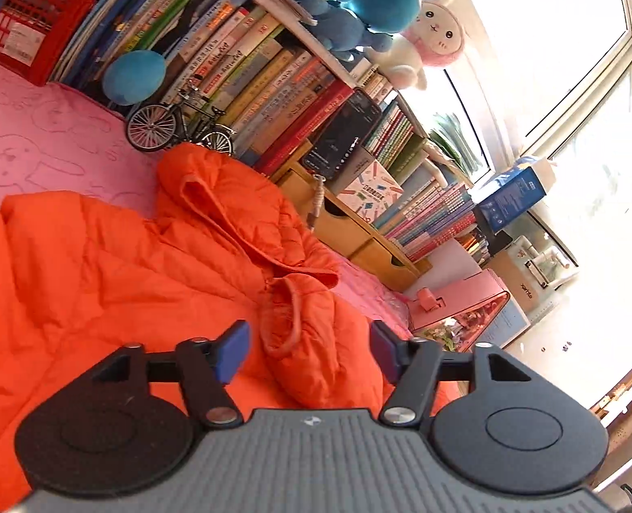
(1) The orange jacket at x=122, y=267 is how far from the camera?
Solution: From where the picture was taken, the orange jacket at x=122, y=267 is about 14.7 cm away.
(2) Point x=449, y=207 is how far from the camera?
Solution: From where the picture was taken, point x=449, y=207 is about 67.3 cm away.
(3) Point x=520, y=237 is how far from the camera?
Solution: From where the picture was taken, point x=520, y=237 is about 75.5 cm away.
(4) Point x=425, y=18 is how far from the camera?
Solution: From where the picture was taken, point x=425, y=18 is about 39.5 cm away.
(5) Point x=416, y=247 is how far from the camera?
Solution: From where the picture was taken, point x=416, y=247 is about 73.3 cm away.
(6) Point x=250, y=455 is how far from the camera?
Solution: From where the picture was taken, point x=250, y=455 is about 4.7 cm away.
